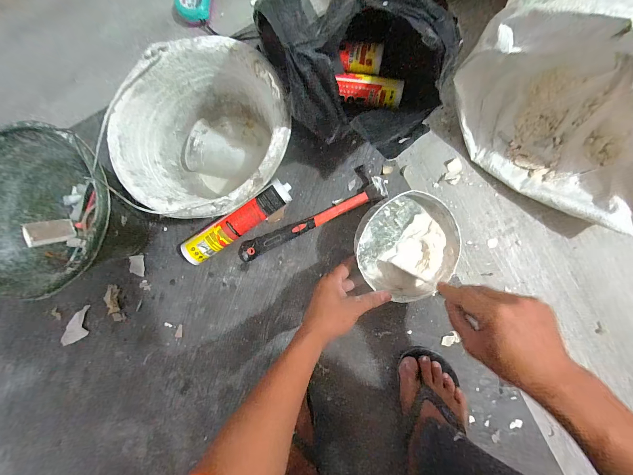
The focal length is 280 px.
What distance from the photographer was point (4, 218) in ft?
1.438

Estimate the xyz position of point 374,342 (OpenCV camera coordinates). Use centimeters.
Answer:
(10.7, 19.3, 50.4)

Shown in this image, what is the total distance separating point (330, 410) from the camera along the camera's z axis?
0.501m

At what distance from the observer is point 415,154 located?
51.3 cm

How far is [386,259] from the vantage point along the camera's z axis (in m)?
0.474

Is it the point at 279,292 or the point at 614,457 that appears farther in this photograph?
the point at 279,292

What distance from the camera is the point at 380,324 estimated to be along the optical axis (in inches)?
19.77

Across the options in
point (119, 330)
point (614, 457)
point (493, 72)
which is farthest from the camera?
point (119, 330)

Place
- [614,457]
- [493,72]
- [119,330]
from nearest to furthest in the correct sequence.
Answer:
[614,457] → [493,72] → [119,330]

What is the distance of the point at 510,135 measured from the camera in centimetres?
48.4

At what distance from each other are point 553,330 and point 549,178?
31.1cm

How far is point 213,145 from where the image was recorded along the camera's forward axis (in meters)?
0.458

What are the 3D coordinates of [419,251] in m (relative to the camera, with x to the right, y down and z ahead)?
(0.180, 0.026, 0.479)

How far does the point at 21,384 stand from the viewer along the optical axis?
0.566 metres

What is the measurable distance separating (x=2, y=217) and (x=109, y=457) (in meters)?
0.491

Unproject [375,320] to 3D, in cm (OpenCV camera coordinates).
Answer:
(10.8, 15.2, 50.3)

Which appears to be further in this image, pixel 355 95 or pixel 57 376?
pixel 57 376

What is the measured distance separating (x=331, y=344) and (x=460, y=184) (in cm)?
37.8

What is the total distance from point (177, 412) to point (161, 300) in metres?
0.217

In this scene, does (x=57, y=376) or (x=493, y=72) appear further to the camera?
(x=57, y=376)

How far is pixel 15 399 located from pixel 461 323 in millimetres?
852

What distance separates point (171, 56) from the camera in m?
0.379

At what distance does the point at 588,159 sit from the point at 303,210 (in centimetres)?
50.3
